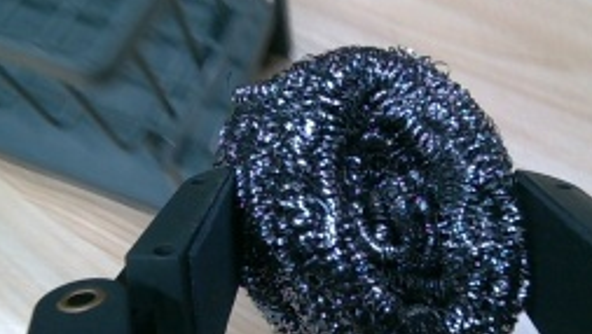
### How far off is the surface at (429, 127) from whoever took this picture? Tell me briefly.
I'd estimate 9.3 cm.

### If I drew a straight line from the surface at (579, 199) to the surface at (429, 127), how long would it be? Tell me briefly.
2.9 cm or so.

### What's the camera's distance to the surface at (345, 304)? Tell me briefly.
Somewhere near 7.8 cm.

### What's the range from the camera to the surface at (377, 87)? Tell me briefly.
It's 9.6 cm away.

